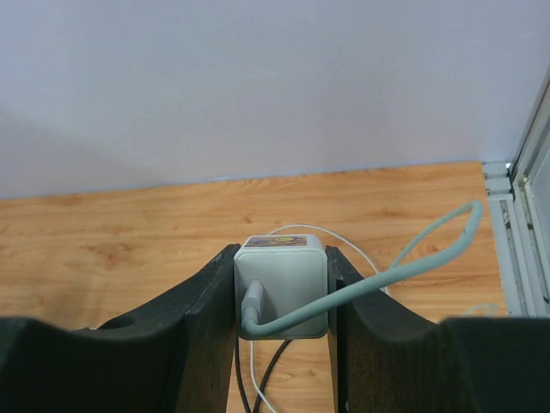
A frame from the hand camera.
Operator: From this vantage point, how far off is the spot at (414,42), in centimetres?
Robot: 41.3 centimetres
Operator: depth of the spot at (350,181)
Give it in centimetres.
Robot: 63.9 centimetres
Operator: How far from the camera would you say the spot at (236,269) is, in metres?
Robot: 0.122 metres
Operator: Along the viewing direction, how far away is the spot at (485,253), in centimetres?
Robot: 51.1 centimetres
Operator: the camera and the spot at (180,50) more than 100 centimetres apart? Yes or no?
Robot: no
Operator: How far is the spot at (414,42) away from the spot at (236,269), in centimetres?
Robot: 39.8 centimetres
